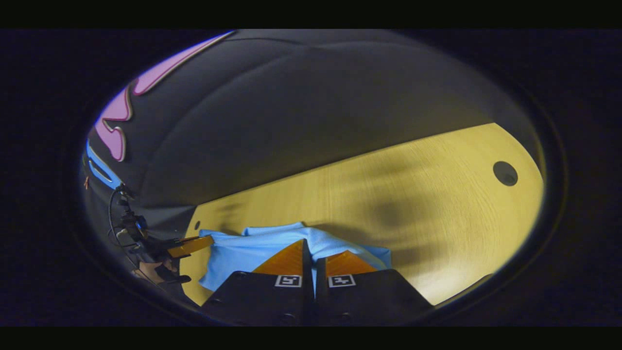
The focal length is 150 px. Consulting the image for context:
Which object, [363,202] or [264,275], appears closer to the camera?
[264,275]

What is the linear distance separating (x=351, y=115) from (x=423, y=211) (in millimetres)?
190

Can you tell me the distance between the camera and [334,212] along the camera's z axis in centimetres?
23.1

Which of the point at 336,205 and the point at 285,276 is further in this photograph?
the point at 336,205

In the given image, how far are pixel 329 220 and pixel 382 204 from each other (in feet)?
0.28

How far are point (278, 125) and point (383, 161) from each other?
0.637 ft

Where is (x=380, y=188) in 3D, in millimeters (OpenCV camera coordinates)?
(110, 3, 216)

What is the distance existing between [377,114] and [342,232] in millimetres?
211

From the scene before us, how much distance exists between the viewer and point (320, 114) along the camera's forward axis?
184mm

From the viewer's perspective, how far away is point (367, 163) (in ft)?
0.85

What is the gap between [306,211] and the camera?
0.26m

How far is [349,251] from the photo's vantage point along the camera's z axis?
0.11 meters

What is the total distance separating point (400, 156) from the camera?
23.0cm

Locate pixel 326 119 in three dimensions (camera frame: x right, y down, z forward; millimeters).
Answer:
(23, -111, 194)

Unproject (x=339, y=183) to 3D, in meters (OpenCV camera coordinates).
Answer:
(0.050, -0.006, 0.260)

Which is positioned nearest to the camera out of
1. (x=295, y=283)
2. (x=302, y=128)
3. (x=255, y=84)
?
(x=295, y=283)

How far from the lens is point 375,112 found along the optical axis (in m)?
0.18

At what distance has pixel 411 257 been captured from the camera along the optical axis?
0.13 meters

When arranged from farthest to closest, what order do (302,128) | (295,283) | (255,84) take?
(302,128), (255,84), (295,283)

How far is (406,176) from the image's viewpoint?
0.20 metres

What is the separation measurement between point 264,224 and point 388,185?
0.818 feet

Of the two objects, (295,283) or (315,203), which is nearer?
(295,283)

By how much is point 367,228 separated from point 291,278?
0.492 ft
